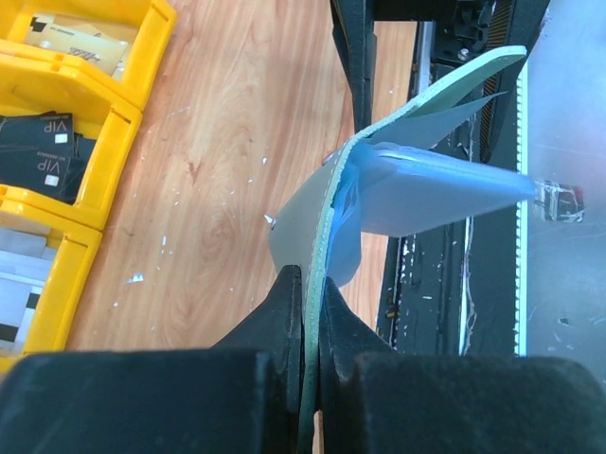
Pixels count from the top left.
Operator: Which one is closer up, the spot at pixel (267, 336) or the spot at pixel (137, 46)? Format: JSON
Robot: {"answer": "spot at pixel (267, 336)"}
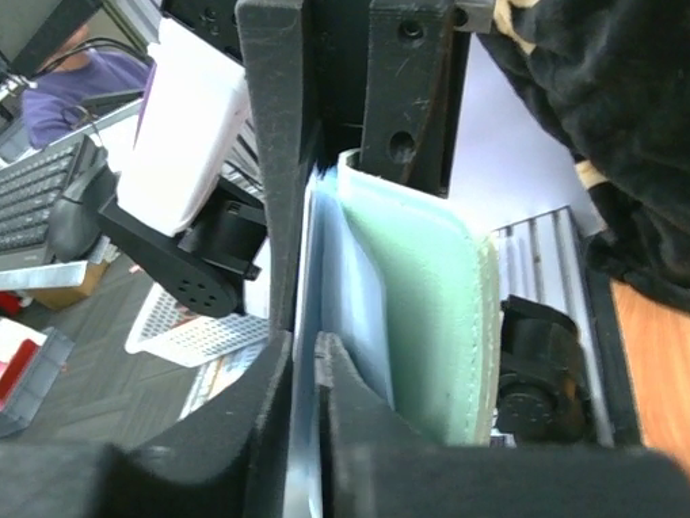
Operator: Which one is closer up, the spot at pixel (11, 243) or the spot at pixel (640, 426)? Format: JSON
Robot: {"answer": "spot at pixel (640, 426)"}
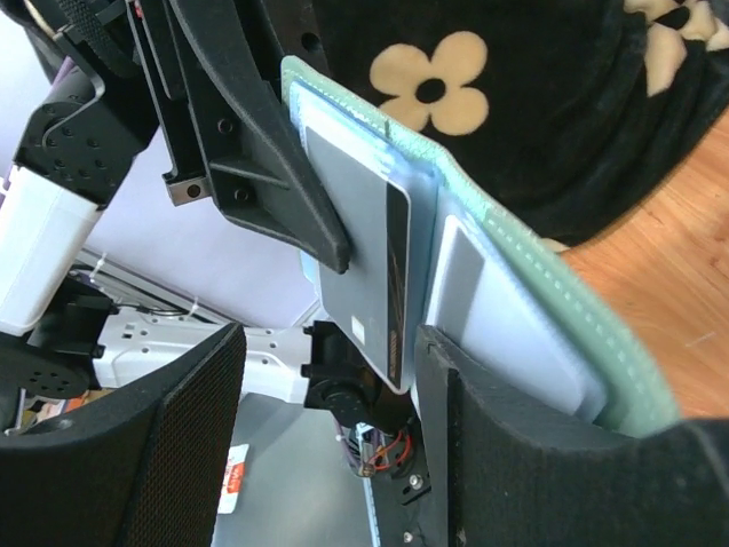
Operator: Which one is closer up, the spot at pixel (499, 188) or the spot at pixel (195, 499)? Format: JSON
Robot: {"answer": "spot at pixel (195, 499)"}
